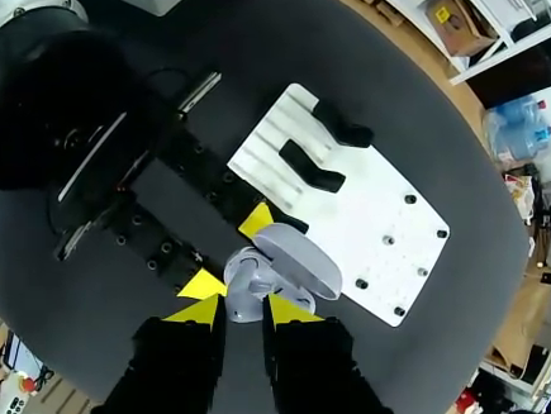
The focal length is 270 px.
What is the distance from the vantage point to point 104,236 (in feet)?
0.78

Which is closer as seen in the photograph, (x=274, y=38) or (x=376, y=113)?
(x=274, y=38)

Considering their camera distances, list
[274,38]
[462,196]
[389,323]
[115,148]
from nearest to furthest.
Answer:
[115,148] < [274,38] < [389,323] < [462,196]

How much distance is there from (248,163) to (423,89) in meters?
0.29

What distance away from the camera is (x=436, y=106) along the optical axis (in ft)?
1.10

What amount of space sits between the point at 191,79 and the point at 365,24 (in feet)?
0.88

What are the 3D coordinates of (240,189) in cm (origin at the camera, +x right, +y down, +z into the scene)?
(-1.7, -0.8, 12.5)

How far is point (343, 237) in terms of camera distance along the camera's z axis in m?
0.29

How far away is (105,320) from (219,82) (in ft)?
0.97

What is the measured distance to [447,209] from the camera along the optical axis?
33.3cm

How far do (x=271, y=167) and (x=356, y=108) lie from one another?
5.36 inches

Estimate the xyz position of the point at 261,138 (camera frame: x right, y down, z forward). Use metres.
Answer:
(-0.014, -0.070, 0.269)

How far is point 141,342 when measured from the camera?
60 mm

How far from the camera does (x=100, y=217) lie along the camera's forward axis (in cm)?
11.0

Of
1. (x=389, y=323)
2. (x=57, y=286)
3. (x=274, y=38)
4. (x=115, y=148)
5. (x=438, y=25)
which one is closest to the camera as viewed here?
(x=115, y=148)

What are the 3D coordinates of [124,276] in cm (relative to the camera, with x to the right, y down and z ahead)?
(-15.6, 7.5, 24.2)

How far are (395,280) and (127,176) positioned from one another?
1.027 ft

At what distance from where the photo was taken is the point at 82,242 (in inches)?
9.10

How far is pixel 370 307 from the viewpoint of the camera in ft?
0.98

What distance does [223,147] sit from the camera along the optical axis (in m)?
0.27

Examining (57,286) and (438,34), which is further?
(438,34)

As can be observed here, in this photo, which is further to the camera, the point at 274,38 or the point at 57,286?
the point at 274,38

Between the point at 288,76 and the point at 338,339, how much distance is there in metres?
0.29
